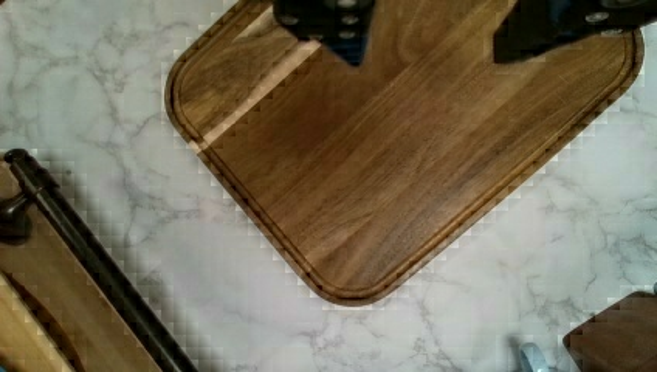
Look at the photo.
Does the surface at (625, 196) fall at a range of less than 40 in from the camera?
Yep.
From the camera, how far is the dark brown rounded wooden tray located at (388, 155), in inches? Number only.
18
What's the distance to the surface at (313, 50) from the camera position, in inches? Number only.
18
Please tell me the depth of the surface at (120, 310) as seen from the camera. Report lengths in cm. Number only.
39
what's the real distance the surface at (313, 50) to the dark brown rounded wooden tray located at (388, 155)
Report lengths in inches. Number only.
5
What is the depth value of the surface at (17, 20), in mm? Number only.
521
